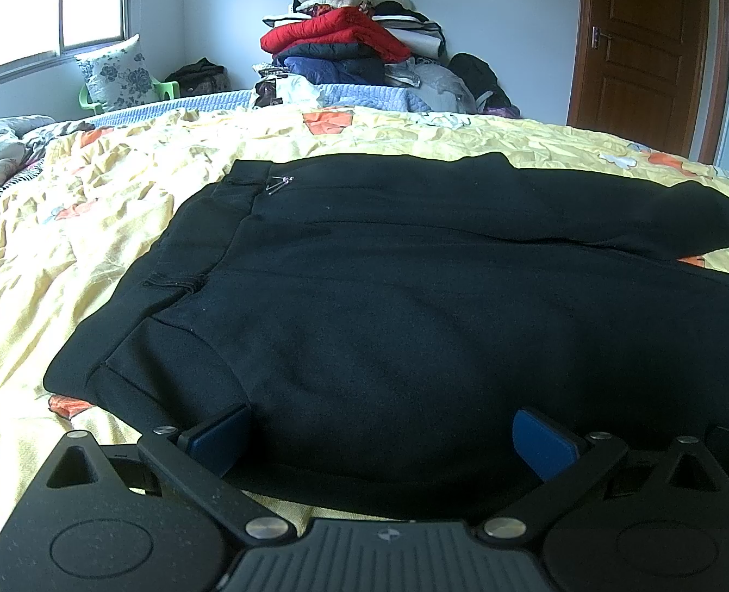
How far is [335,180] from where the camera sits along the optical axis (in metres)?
0.34

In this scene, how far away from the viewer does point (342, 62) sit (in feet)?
5.33

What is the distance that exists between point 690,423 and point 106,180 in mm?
610

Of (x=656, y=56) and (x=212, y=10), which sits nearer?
(x=656, y=56)

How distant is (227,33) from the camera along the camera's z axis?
2.32 meters

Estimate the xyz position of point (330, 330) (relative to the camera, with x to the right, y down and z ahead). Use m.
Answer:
(-0.016, 0.016, 0.187)

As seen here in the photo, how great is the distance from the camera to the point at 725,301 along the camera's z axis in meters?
0.20

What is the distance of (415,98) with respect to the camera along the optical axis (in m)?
1.00

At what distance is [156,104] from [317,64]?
2.645ft

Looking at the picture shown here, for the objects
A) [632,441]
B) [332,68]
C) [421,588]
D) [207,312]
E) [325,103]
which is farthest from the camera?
[332,68]

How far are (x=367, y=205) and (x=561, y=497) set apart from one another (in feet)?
0.85

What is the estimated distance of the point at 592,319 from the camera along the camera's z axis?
191 millimetres

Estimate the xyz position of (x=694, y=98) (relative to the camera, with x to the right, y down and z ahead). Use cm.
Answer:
(210.3, -133.6, 174.5)

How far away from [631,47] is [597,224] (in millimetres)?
2544

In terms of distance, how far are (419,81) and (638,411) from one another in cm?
206.2

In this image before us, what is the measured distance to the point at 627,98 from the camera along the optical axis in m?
1.93

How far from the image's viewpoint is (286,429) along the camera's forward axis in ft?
0.48

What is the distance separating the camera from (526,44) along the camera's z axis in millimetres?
1978

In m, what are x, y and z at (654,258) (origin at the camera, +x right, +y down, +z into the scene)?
(0.216, -0.031, 0.248)

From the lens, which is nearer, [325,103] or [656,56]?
[325,103]

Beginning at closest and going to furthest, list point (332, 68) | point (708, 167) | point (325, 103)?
point (708, 167), point (325, 103), point (332, 68)

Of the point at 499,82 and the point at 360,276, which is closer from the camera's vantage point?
the point at 360,276

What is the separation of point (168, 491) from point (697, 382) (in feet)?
0.74
